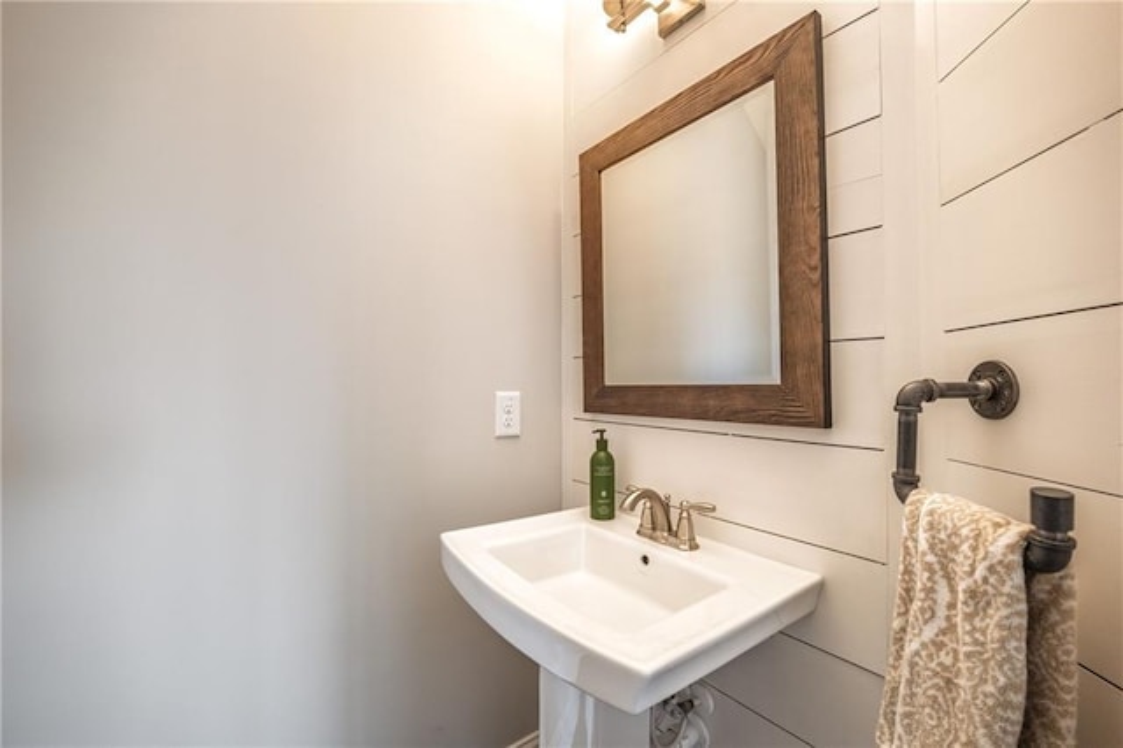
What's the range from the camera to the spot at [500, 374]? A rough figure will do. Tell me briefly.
Approximately 1348 millimeters.
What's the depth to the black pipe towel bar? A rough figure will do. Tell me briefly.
707 millimeters or so.
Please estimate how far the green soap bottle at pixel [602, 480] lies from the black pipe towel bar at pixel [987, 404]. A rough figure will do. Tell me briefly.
It's about 721 millimeters.
